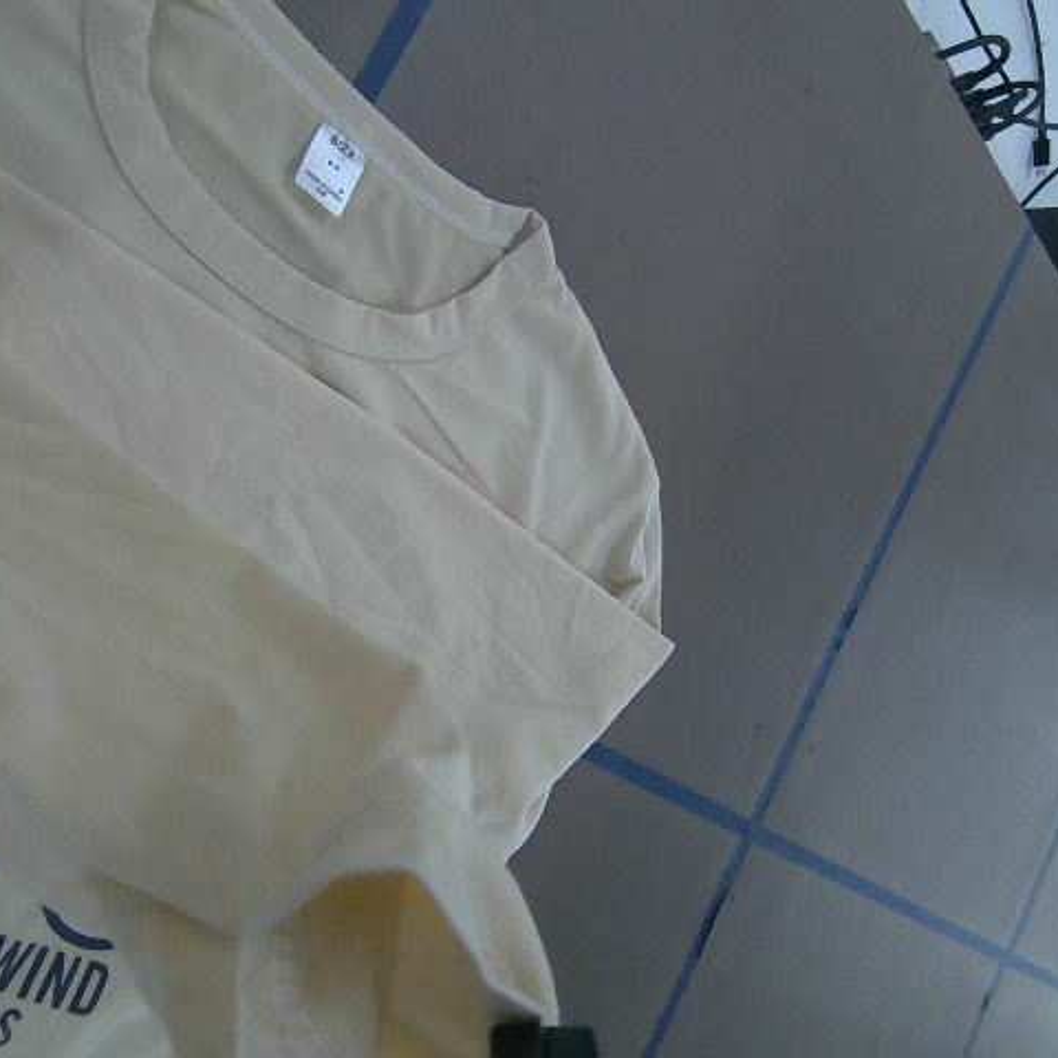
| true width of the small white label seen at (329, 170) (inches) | 0.8 |
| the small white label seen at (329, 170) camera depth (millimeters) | 347 |
